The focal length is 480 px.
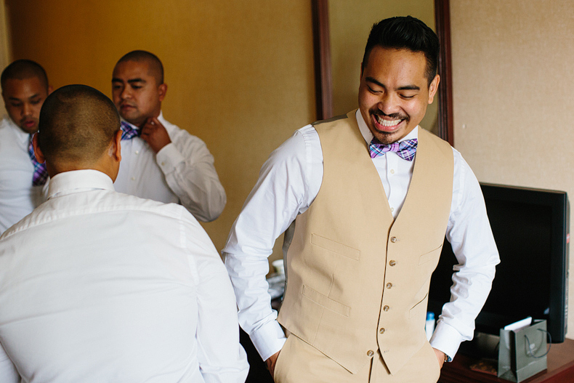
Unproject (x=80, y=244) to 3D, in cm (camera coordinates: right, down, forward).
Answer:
(-39, 10, 92)

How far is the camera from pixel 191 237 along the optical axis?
103cm

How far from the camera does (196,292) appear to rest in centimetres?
104

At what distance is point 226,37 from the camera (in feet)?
9.64

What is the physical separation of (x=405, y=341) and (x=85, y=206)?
3.06 ft

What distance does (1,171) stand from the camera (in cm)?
222

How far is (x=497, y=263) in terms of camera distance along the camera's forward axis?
5.12 ft

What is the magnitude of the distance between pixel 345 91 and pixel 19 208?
5.33 feet

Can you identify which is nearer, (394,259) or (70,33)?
(394,259)

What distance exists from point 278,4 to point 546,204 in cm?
169

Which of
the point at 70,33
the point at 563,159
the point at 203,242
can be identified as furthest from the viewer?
the point at 70,33

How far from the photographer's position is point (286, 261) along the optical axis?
142 cm

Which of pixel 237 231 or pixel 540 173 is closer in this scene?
pixel 237 231

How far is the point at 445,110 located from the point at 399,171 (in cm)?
82

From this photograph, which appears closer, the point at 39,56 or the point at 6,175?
the point at 6,175

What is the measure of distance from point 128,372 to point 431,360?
36.0 inches

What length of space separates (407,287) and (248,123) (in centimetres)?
176

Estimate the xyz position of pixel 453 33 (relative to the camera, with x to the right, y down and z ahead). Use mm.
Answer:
(705, -667, 2045)

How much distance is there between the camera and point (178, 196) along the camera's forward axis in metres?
2.24

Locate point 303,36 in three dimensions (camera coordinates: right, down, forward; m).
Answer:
(0.08, -0.80, 2.50)

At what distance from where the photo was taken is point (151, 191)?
2285 mm

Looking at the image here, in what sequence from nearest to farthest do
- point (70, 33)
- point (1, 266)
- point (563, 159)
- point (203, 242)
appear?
point (1, 266) < point (203, 242) < point (563, 159) < point (70, 33)

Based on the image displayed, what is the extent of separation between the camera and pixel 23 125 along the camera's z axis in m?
2.34
